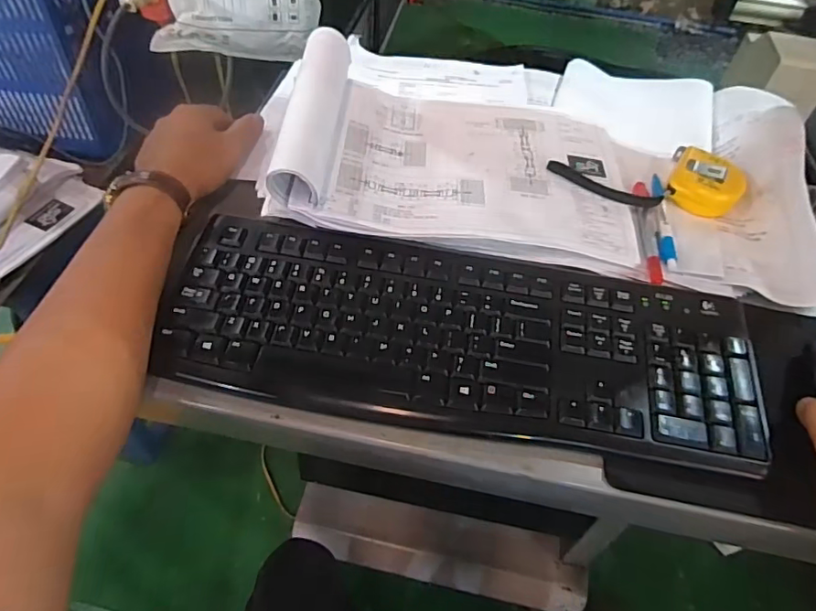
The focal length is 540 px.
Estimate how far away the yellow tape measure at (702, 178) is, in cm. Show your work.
Endpoints: (670, 171), (741, 200)
Actual span ~ 7.3 cm
Span in the image = sqrt((741 - 670)**2 + (200 - 171)**2) = 77 px
Depth = focal length * actual span / span in the image = 540 * 7.3 / 77 = 51.2 cm
